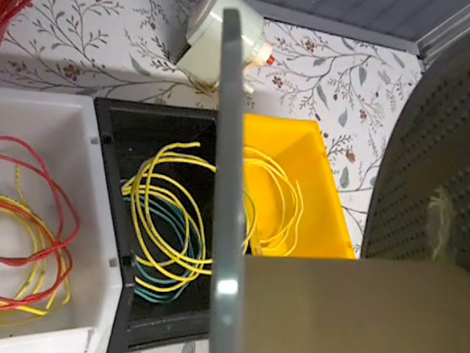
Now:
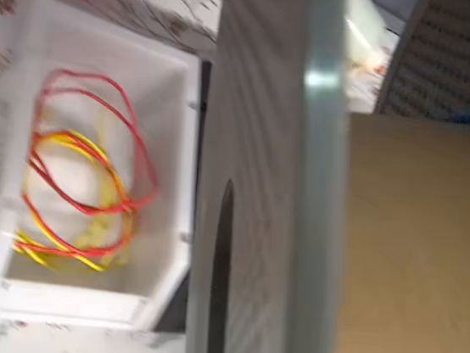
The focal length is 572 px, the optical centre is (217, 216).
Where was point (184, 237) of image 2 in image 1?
[112, 262]
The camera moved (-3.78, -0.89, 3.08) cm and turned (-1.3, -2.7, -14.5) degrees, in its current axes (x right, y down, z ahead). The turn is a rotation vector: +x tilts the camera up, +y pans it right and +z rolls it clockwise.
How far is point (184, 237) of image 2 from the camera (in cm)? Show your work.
Same point in image 1: (112, 262)
Lens distortion: small
Corrected for the turn = (112, 262) rotated by (1.3, 2.7, 14.5) degrees = (133, 225)
Shift in x = 133 - 184 = -51 px
Pixels from centre = 133 - 217 = -84 px
Depth = (focal length * move right - pixels from centre * move ahead) / shift = (572 * (-3.78) - (-84) * 3.08) / (-51) = (-2162.16 - (-258.72)) / (-51) = -1903.44 / (-51) = 37.3 cm
